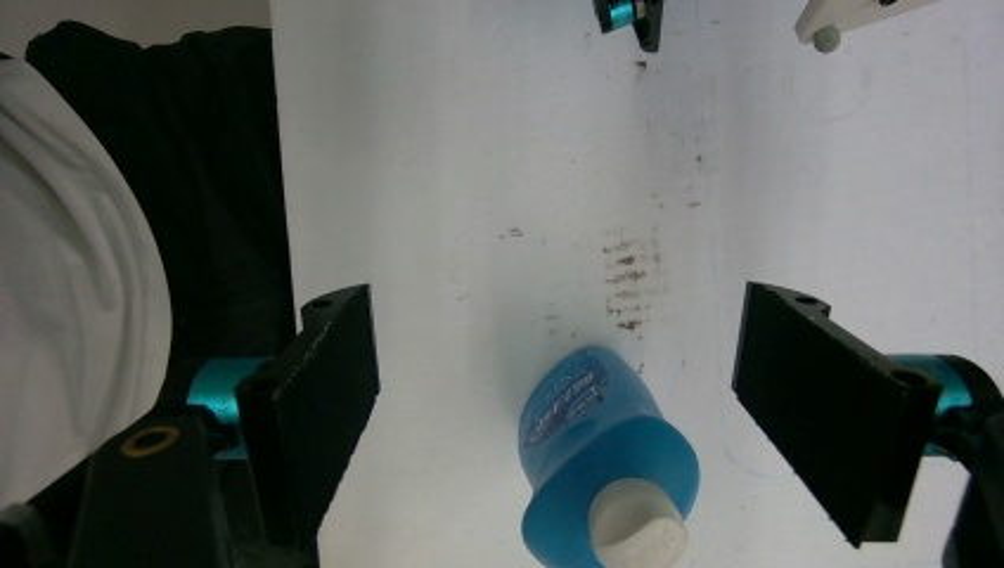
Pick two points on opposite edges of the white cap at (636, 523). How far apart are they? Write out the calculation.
True size ≈ 3.1 cm
Endpoints: (590, 523), (683, 523)
Size in pixels = 683 − 590 = 93 px
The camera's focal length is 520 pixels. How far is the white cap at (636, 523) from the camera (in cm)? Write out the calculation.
Distance = focal length × true size / size in pixels = 520 × 3.1 / 93 = 17.3 cm
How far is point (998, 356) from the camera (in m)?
0.36
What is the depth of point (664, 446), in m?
0.21
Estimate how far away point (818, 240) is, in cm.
35.7
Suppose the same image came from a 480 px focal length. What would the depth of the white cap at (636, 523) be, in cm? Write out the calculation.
Distance = focal length × true size / size in pixels = 480 × 3.1 / 93 = 16.0 cm
